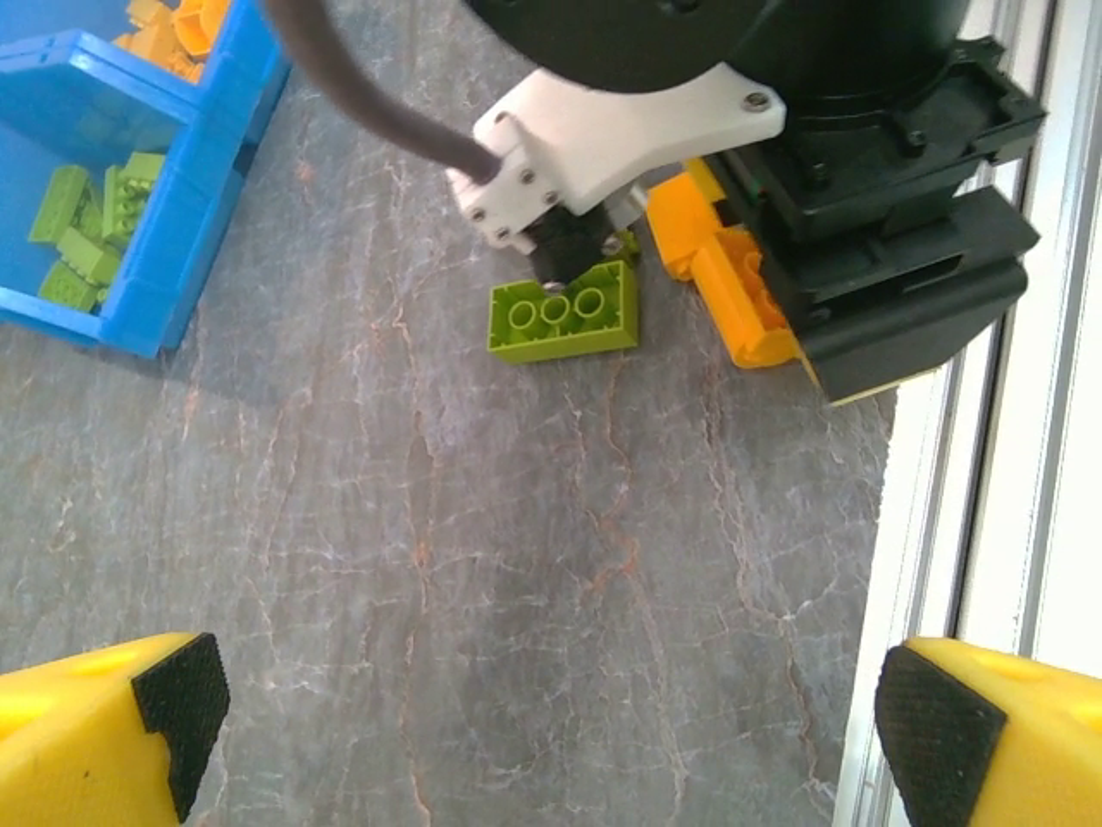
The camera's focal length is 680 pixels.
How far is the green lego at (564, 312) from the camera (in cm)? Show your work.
Physical size ≈ 6.7 cm
Endpoints: (489, 324), (635, 302)
Size in pixels = √((635 − 489)² + (324 − 302)²) = 148 px
Depth = focal length × physical size ÷ size in pixels = 680 × 6.7 ÷ 148 = 30.8 cm
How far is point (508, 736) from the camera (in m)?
0.27
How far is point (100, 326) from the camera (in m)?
0.39
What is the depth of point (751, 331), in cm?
24.0
